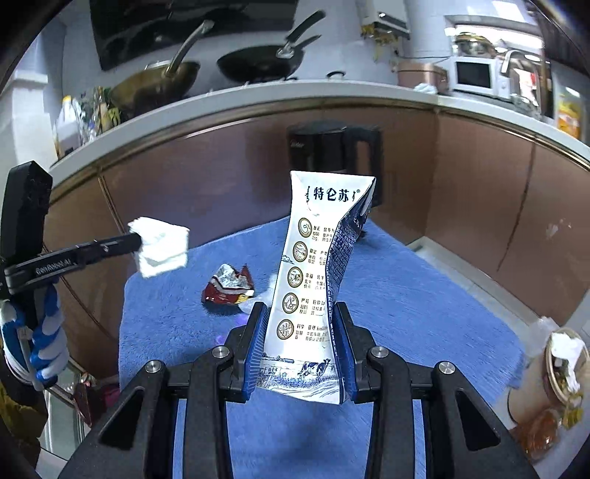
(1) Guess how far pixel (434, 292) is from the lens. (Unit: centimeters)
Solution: I'd estimate 33.8 centimeters.
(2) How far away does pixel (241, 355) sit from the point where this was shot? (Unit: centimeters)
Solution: Its depth is about 7.5 centimeters.
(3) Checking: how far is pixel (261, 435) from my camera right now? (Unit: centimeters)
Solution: Around 19.5 centimeters.
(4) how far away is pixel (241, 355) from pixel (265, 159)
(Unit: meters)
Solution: The distance is about 0.522 meters.
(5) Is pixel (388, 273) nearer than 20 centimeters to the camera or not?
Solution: no
